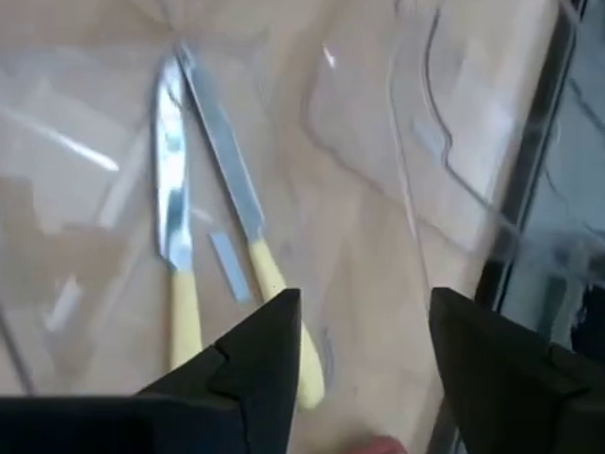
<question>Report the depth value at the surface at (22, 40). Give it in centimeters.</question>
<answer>It's 20.0 cm away.</answer>
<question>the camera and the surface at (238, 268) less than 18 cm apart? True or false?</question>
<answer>false</answer>
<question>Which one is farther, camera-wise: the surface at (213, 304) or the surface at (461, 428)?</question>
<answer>The surface at (213, 304) sits farther back.</answer>
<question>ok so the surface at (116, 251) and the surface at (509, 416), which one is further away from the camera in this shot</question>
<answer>The surface at (116, 251) is deeper.</answer>
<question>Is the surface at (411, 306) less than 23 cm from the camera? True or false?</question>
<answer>false</answer>
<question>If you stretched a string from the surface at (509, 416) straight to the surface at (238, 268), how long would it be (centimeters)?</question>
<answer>Somewhere around 20.6 cm.</answer>
